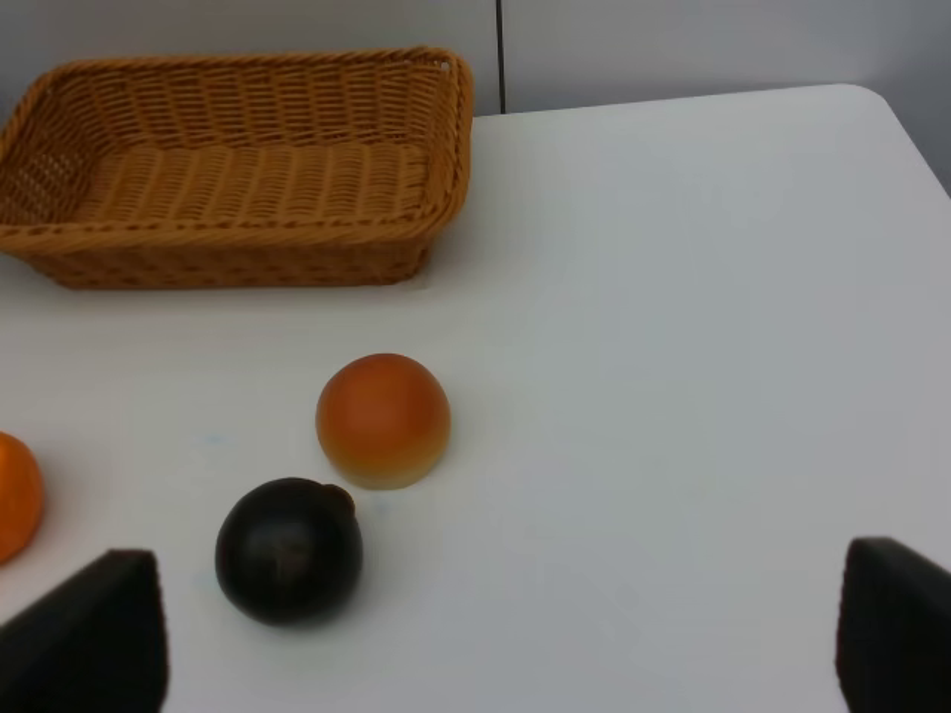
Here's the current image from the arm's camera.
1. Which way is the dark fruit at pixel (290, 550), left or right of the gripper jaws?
left
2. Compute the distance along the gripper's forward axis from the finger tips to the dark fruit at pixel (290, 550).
8.4 in
